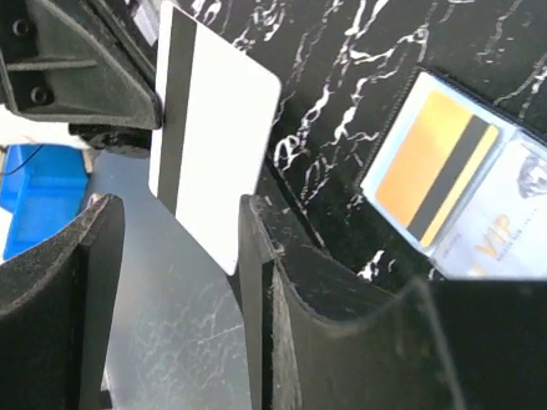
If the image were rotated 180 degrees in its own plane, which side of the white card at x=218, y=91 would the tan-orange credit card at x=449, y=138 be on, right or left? left
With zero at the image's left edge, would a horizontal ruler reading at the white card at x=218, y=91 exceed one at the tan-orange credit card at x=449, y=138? no
